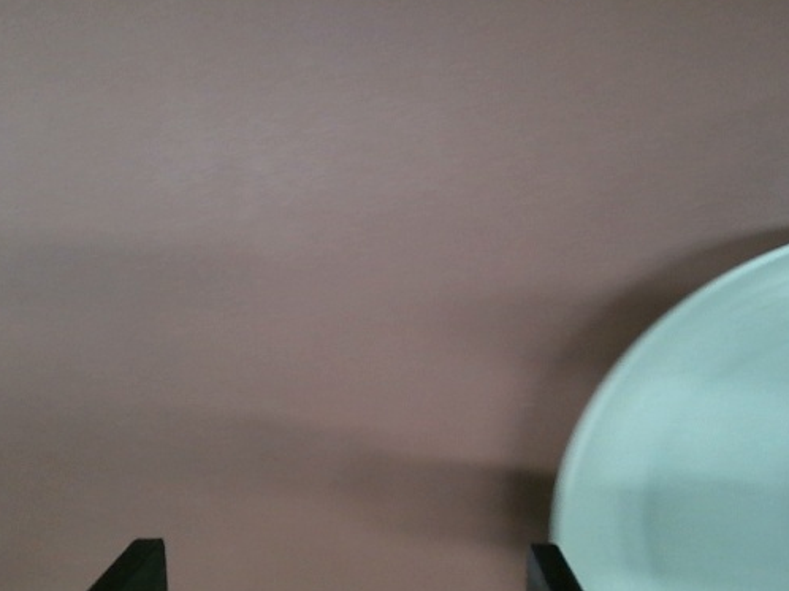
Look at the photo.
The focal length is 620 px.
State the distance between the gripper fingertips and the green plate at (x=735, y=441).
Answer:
Around 15.8 cm, I'd say.
